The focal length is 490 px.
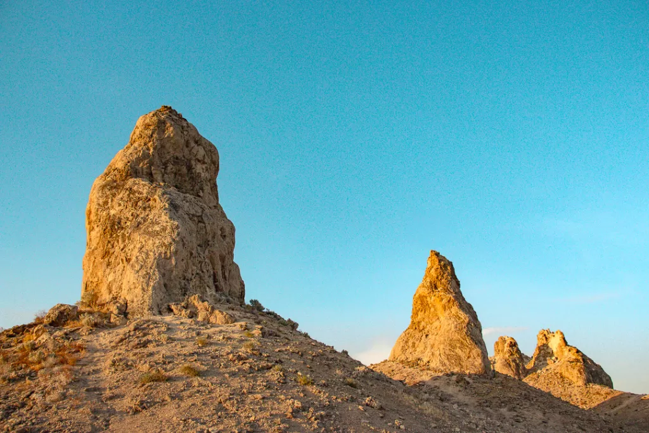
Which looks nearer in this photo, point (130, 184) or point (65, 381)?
point (65, 381)

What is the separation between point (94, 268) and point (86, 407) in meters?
8.29

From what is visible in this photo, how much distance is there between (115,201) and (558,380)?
3323cm

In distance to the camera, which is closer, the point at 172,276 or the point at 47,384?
the point at 47,384

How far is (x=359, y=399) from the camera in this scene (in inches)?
549

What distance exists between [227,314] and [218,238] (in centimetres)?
432

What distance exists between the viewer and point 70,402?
1113cm

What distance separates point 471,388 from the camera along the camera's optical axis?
912 inches

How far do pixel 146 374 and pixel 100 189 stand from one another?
9599 mm

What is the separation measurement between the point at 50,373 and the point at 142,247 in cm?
570

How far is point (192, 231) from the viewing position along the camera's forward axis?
18359 millimetres

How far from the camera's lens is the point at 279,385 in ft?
42.6

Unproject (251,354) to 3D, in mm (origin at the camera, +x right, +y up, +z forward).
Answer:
(-2150, -4058, 14297)

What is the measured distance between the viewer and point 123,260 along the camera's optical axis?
1736 centimetres

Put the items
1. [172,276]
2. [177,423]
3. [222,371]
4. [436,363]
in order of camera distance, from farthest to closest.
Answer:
[436,363] → [172,276] → [222,371] → [177,423]

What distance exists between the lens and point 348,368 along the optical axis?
1684 centimetres

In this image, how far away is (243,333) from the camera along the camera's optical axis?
15.7m

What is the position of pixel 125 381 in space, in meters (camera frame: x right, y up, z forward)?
(-5.00, -4.15, 12.25)

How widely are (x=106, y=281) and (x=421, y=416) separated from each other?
11732mm

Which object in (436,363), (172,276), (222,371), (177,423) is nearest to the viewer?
(177,423)

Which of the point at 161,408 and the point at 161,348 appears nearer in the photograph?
the point at 161,408

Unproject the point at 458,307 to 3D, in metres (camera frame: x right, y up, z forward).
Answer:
(7.33, -4.96, 26.62)

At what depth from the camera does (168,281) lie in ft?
55.4
